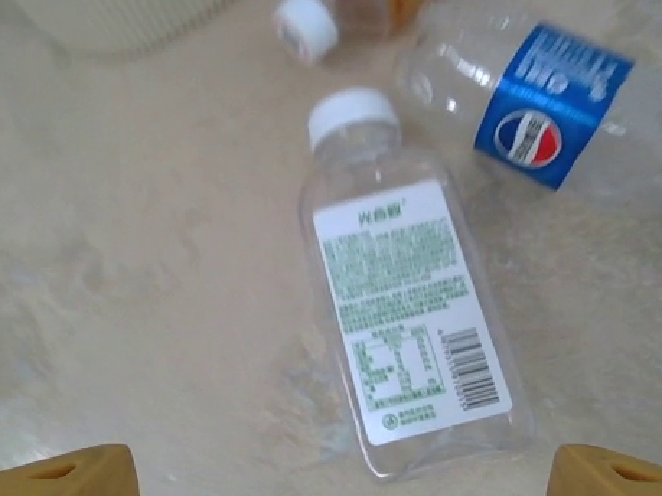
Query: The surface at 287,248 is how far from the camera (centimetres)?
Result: Roughly 26.9 centimetres.
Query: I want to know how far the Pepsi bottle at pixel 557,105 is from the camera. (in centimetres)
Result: The camera is 21.6 centimetres from the Pepsi bottle at pixel 557,105.
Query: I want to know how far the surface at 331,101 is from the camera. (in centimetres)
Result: Roughly 24.5 centimetres from the viewpoint.
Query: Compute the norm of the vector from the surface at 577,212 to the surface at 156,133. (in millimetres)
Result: roughly 213 millimetres
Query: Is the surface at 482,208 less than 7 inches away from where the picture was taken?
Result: no
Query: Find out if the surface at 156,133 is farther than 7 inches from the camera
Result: yes
